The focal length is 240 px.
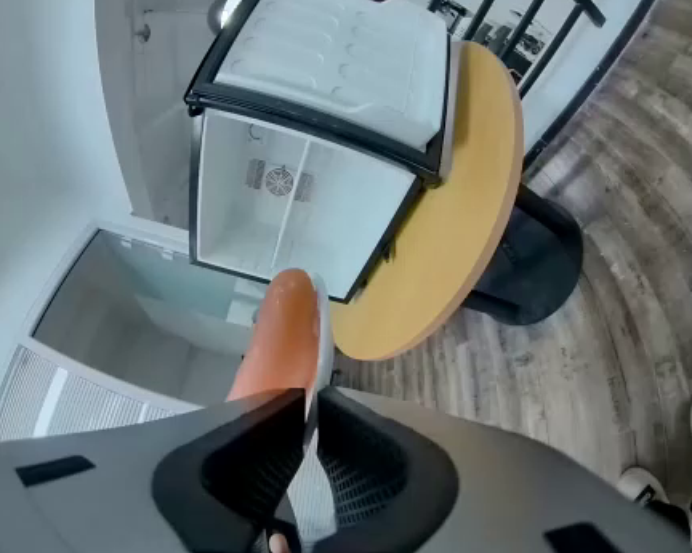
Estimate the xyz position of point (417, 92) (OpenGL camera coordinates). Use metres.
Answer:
(0.139, 0.335, -0.377)

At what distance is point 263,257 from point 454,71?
2.077 ft

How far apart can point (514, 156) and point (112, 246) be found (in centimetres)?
226.3

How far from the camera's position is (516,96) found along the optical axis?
0.981 ft

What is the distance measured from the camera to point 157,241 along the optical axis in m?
1.37

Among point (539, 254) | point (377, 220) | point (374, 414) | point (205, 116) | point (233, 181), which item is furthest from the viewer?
point (539, 254)

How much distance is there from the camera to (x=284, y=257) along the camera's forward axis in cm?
69.2

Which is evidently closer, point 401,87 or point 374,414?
point 374,414

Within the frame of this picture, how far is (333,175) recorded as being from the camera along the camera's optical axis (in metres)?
0.64

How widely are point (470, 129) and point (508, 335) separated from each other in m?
0.91

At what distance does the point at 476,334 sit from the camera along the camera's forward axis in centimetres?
112.7

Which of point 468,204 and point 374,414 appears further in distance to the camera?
point 468,204

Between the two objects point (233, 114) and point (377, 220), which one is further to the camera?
point (377, 220)

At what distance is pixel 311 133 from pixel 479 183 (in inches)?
11.15

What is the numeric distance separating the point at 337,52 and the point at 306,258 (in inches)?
21.15

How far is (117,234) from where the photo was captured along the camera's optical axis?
49.99 inches

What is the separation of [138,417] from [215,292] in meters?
1.19

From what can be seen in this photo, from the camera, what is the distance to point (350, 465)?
8.7cm

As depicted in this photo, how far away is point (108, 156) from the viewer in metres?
0.98

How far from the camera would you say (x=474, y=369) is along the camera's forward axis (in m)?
1.06

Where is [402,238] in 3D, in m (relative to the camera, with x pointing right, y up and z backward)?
(0.129, 0.086, -0.543)

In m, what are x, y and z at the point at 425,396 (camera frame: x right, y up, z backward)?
(0.461, -0.681, -1.296)

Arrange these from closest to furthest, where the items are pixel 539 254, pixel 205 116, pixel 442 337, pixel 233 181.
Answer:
pixel 205 116 → pixel 233 181 → pixel 539 254 → pixel 442 337
